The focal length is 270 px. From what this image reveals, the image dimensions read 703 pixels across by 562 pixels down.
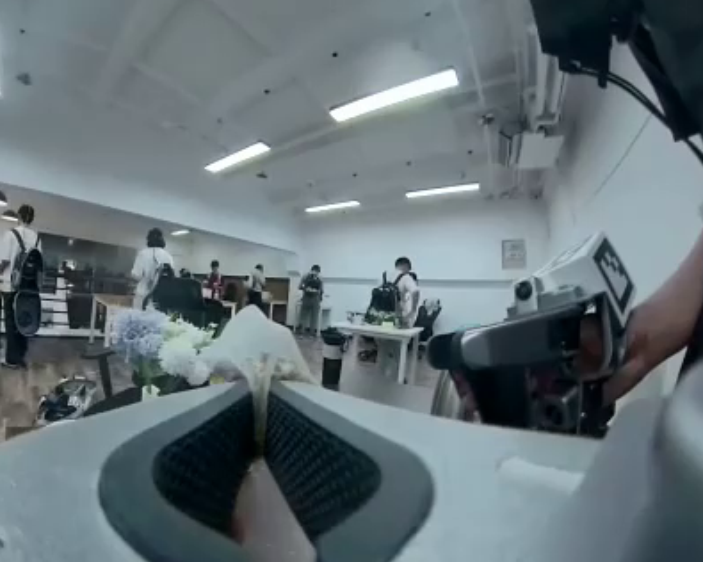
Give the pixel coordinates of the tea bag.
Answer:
(253, 344)

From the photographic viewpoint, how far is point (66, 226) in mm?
2835

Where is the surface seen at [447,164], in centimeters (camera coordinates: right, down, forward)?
(181.6, -202.2, 473.3)

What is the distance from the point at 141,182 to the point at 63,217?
1640mm

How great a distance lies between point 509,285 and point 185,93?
6.397 meters

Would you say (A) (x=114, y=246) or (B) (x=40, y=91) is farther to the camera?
(A) (x=114, y=246)

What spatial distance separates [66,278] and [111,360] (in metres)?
2.264

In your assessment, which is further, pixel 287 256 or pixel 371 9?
pixel 287 256

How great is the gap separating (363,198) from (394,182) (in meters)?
0.877

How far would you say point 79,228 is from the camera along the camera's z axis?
3.041 metres

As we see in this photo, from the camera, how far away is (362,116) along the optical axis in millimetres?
3414

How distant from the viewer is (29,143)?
1.602m

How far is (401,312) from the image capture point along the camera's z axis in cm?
315.2

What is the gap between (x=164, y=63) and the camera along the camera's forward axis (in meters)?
2.084

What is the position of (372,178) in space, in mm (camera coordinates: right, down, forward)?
(502, -2055, 5381)

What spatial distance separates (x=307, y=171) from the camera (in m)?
5.048

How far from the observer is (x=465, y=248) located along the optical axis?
5610 millimetres

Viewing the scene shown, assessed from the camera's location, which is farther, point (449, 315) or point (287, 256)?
point (287, 256)
